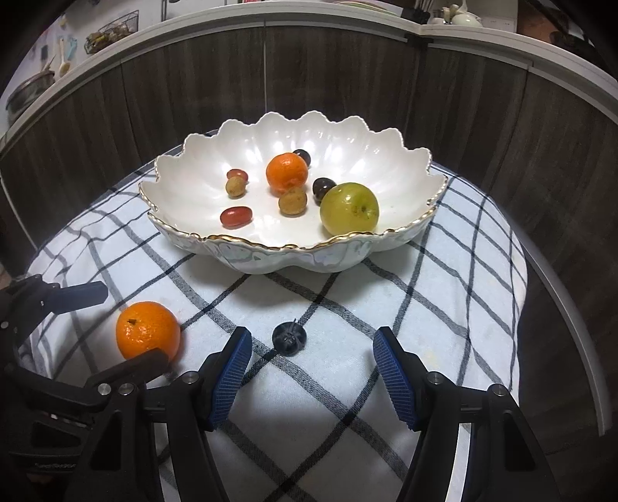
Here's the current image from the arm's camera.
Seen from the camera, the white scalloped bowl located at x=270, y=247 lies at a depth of 12.0 cm.
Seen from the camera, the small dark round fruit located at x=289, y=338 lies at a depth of 13.8 cm.
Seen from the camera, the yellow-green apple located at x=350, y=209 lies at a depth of 17.2 cm.
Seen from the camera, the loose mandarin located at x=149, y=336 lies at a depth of 11.0 cm.
